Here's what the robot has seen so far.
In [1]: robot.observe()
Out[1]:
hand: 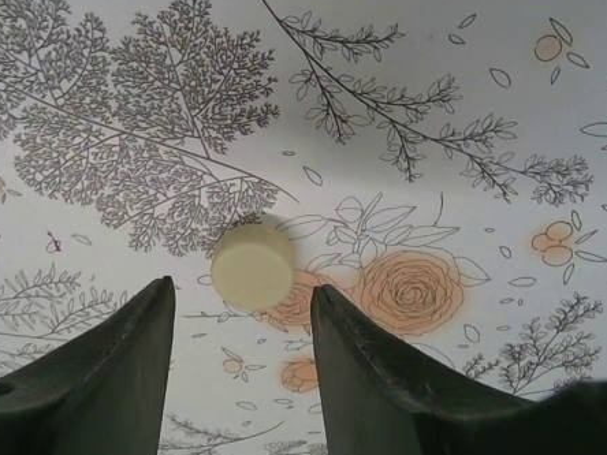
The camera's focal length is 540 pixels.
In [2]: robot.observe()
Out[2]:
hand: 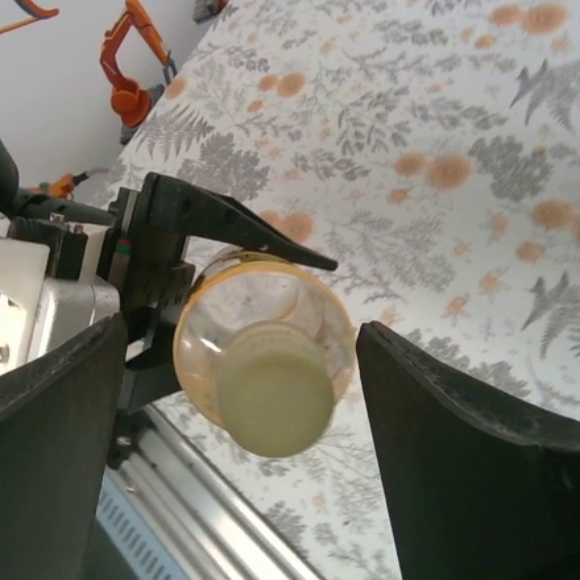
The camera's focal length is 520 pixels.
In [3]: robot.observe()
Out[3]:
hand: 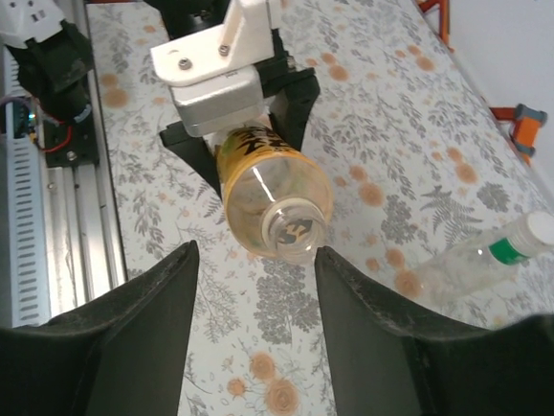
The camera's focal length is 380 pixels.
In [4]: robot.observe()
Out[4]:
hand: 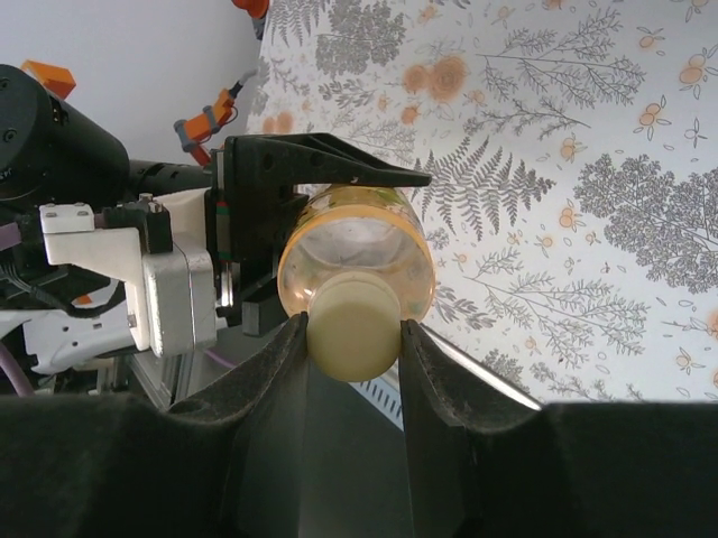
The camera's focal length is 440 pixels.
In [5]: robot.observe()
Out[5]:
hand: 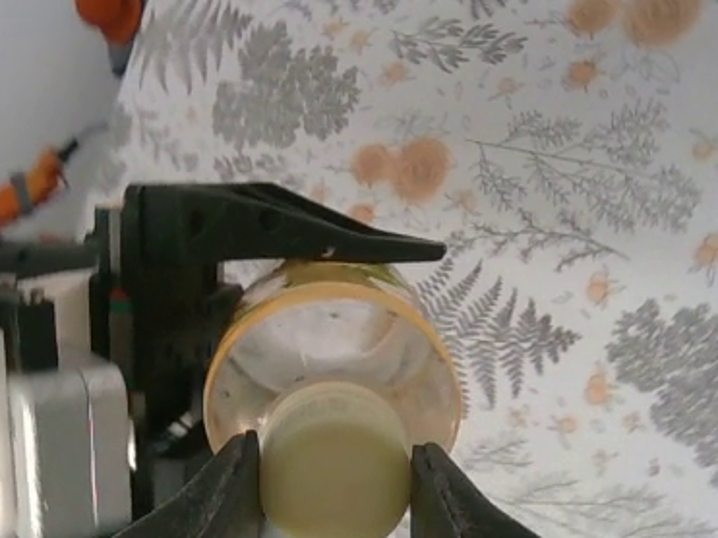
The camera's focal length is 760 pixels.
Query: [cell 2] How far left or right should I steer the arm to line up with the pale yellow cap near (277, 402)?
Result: My estimate is 1.0cm right.
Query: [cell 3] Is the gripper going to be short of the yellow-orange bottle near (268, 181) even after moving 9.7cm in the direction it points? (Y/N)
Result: N
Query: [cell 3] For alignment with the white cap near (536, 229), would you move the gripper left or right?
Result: The white cap near (536, 229)? right.
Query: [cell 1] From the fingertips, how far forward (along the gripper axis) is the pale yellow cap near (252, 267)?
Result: Something like 2.5cm.
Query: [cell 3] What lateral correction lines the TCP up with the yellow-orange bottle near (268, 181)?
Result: Should be 0.6cm right.
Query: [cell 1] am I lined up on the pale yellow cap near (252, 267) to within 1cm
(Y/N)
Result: N
